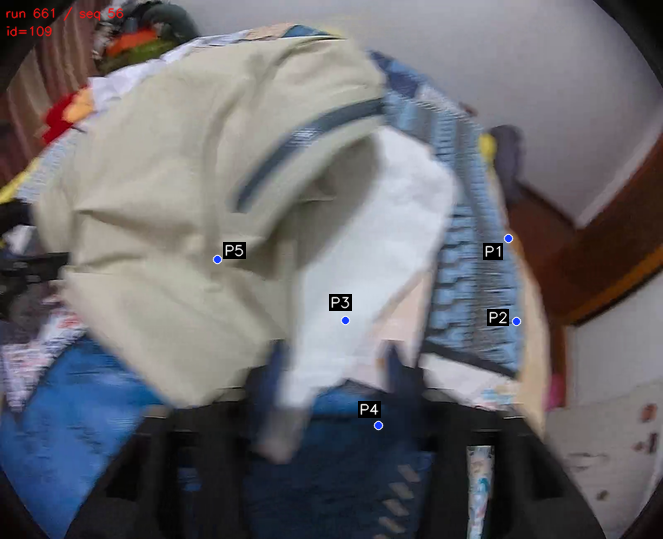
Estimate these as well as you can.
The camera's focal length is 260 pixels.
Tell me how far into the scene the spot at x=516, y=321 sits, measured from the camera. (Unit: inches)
6.5

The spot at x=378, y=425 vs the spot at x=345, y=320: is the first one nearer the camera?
yes

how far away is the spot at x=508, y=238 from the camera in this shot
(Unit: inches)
8.5

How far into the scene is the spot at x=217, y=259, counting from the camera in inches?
5.1

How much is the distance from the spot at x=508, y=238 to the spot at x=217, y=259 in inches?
10.3

